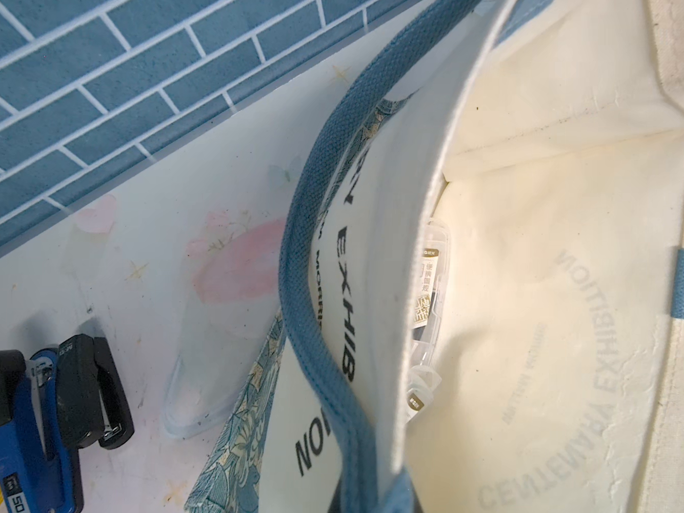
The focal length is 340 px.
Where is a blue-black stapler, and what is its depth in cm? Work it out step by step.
Location: (72, 379)
Opposite edges: (34, 354), (83, 506)
Apparent size = √((83 - 34)² + (506 - 354)²) = 160 px
Physical size ≈ 15.4 cm
Depth = focal length · physical size / apparent size = 340 · 15.4 / 160 = 32.7 cm
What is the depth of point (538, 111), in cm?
18.9
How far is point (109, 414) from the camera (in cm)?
32.5
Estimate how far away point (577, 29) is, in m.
0.144
